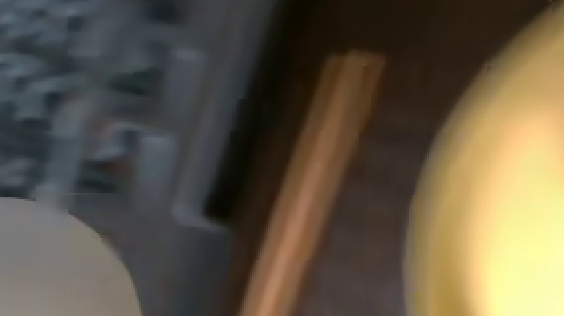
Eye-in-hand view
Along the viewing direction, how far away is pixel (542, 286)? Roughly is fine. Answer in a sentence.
Pixel (542, 286) sits about 23 centimeters away.
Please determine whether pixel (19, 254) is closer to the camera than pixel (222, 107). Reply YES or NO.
YES
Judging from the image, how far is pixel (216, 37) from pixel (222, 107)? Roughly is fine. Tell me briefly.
About 3 centimeters apart.
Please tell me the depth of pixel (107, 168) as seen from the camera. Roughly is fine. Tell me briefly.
Approximately 27 centimeters.
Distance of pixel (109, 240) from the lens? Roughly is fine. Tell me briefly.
Somewhere near 27 centimeters.
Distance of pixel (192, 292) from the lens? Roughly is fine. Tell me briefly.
31 centimeters from the camera.
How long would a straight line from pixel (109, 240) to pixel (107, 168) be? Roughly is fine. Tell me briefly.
Around 3 centimeters, point to point.
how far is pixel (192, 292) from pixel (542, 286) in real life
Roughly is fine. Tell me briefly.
~16 centimeters
